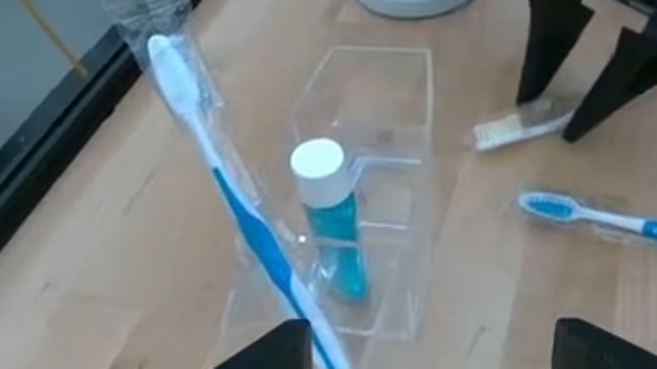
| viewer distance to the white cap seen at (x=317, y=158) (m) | 0.254 |
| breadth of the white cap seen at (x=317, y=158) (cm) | 2.1 |
